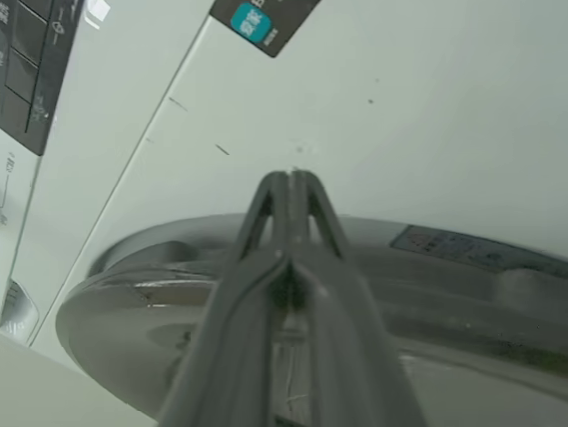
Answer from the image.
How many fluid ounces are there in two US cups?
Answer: Two US cups hold 16 US fluid ounces.
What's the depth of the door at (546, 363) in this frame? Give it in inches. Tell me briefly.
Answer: From the viewpoint of this photo, the door at (546, 363) is 7.5 inches away.
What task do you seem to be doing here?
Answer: Probably operating a washing machine door
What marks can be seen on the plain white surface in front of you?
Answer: It has a few small dark scuffs and specks.
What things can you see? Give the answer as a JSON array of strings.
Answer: ["white appliance front", "rounded glossy see-through door", "dark control panel with buttons", "teal label with white characters", "grey gripper"]
